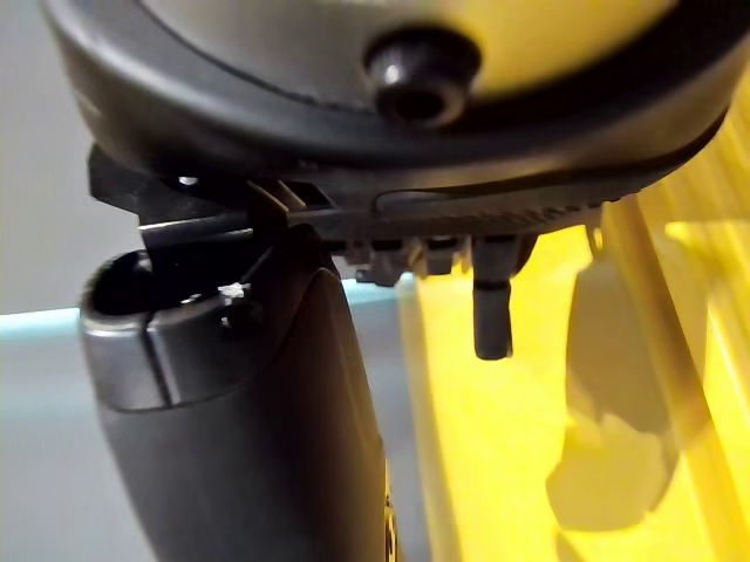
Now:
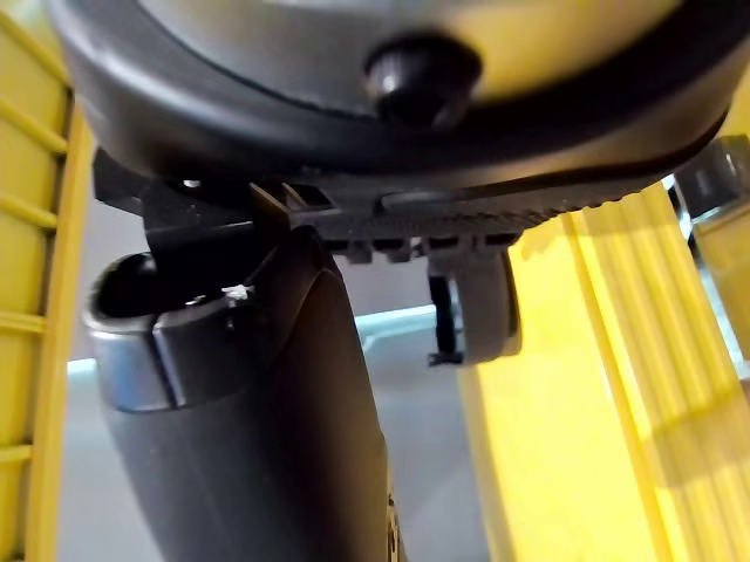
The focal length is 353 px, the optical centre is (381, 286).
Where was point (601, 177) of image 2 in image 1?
on the gripper
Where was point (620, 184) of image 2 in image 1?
on the gripper
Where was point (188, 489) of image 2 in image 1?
moved
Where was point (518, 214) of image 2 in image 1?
on the gripper
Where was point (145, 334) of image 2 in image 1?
on the gripper
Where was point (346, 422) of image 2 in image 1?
on the gripper
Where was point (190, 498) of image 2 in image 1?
moved
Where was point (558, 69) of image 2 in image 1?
moved
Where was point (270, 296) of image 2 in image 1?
on the gripper
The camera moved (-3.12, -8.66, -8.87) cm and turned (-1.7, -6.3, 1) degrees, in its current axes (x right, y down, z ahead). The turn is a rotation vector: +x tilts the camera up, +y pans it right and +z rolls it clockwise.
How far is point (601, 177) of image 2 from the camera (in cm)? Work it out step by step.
Match in image 1: it moves with the camera, so can't triangulate
Depth by eye ≈ 6.2 cm
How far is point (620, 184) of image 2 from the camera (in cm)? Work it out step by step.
Match in image 1: it moves with the camera, so can't triangulate
Depth by eye ≈ 6.5 cm
